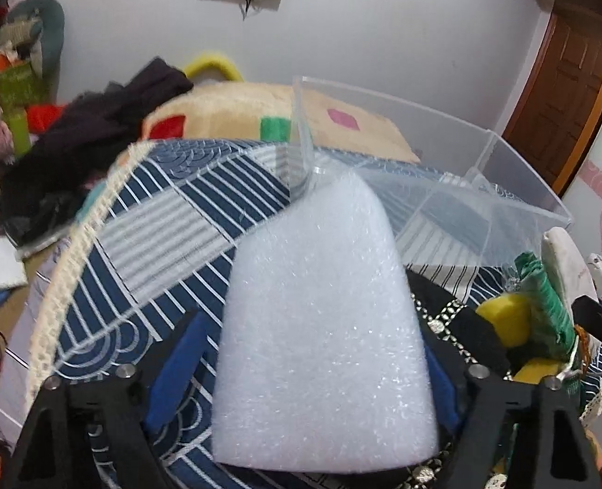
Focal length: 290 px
When the spot at x=141, y=201 and the spot at x=140, y=122 are compared by camera distance, the farther is the spot at x=140, y=122.
The real-world distance between the spot at x=396, y=287 and the spot at x=140, y=122 is approximately 0.657 m.
A straight line from the spot at x=137, y=52 to the spot at x=328, y=379 would be 1.620 m long.
